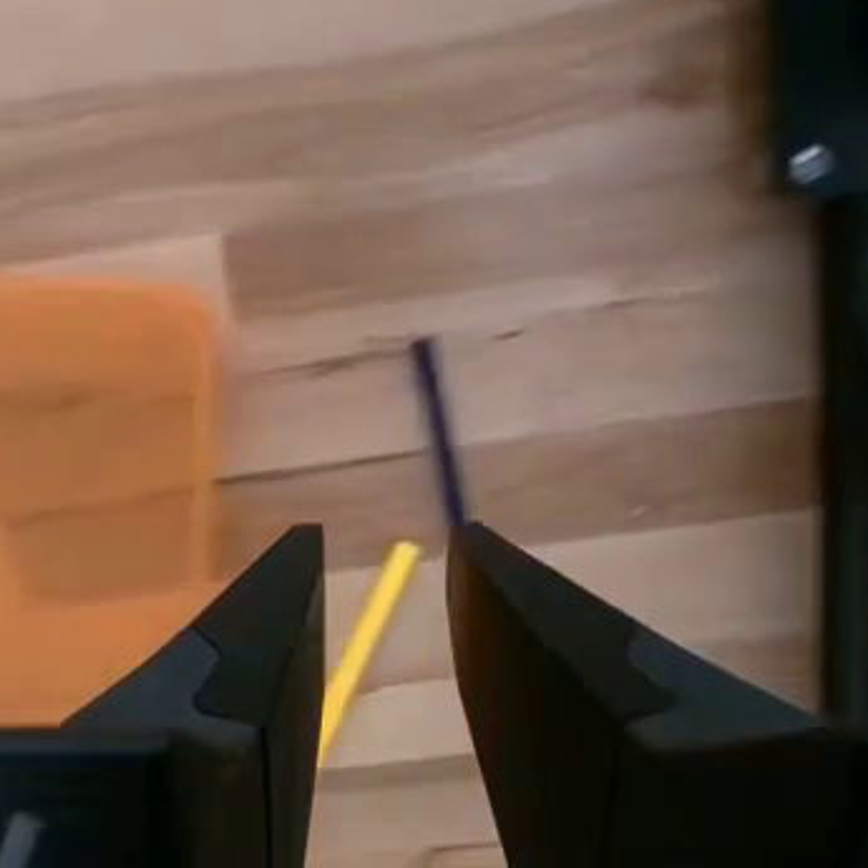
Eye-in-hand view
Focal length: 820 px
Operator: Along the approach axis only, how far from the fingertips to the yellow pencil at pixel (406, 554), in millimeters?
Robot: 178 millimeters
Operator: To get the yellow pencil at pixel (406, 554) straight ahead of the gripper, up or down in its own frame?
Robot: down
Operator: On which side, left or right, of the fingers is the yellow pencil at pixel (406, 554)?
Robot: right
